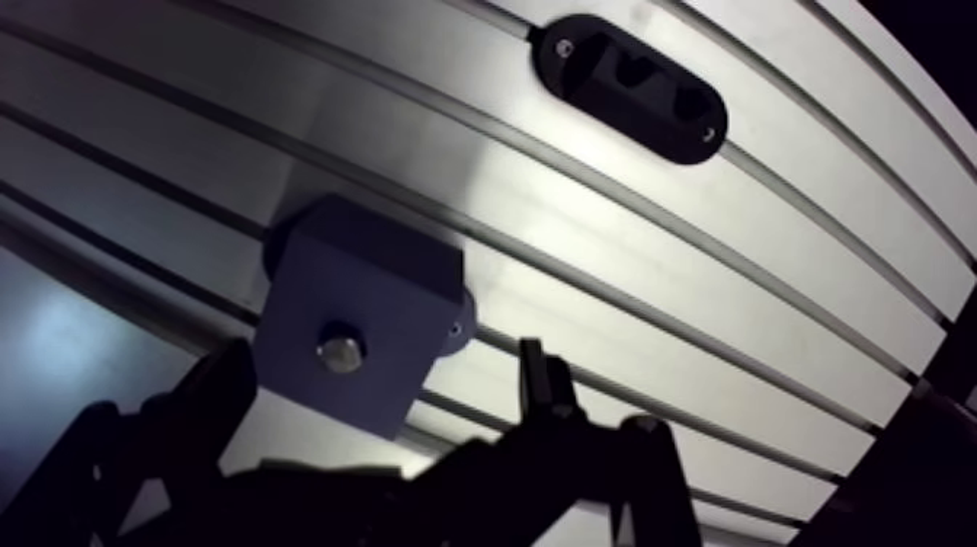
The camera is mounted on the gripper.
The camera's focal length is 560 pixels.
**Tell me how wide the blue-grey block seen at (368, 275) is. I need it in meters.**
Around 0.073 meters

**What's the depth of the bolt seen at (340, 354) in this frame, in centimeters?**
Around 21.6 centimeters

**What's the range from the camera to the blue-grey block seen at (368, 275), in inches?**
Around 8.4 inches

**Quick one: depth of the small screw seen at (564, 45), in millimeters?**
Around 239 millimeters

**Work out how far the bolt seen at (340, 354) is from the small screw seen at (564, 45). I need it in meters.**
Around 0.169 meters

